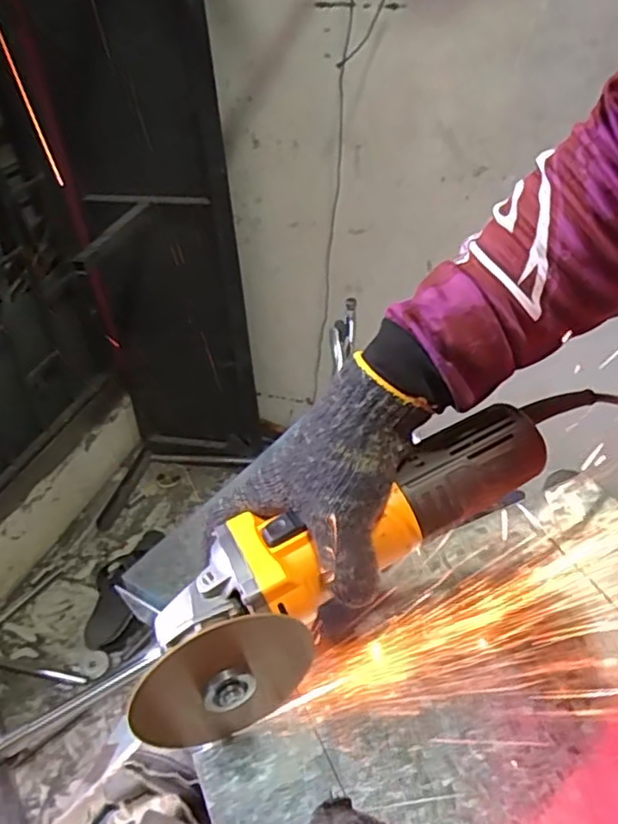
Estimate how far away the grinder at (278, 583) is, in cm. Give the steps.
Endpoints: (166, 747), (557, 395)
Real size ≈ 33.0 cm
Size in pixels = √((557 - 166)² + (747 - 395)²) = 526 px
Focal length ≈ 640 px
Distance = focal length × real size / size in pixels = 640 × 33.0 / 526 = 40.2 cm
